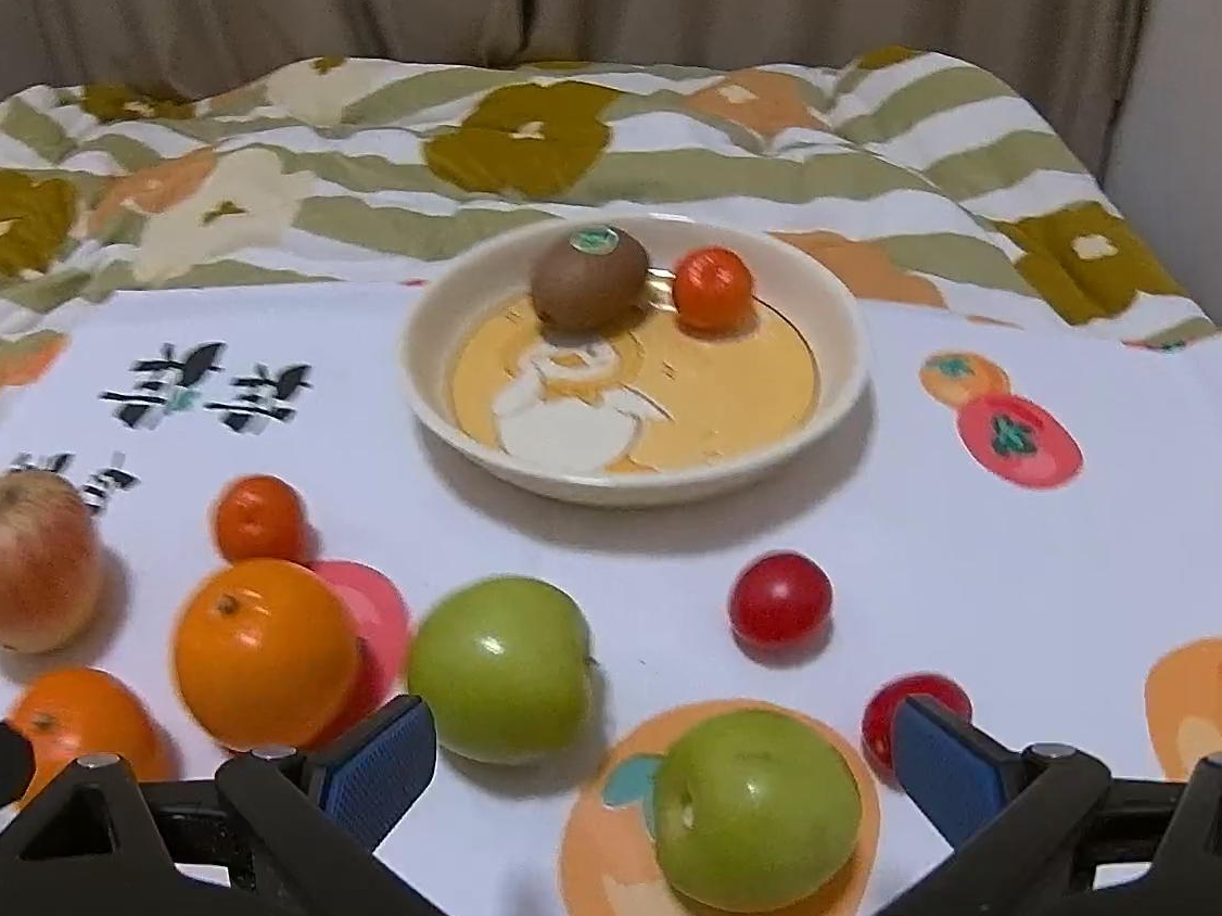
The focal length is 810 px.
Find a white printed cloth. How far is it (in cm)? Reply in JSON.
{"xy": [1081, 564], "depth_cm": 28.0}
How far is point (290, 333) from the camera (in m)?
0.381
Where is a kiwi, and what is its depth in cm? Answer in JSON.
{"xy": [589, 277], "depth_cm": 34.4}
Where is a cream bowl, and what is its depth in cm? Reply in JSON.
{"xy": [441, 369], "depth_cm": 33.5}
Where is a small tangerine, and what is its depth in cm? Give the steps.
Position in the image: (714, 288)
Opposite edges: (713, 246), (713, 338)
Size in the image = 338 − 246 = 92 px
Actual size ≈ 4.2 cm
Distance = focal length × actual size / size in the image = 810 × 4.2 / 92 = 37.0 cm
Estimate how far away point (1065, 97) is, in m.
1.149
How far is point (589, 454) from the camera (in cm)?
30.9
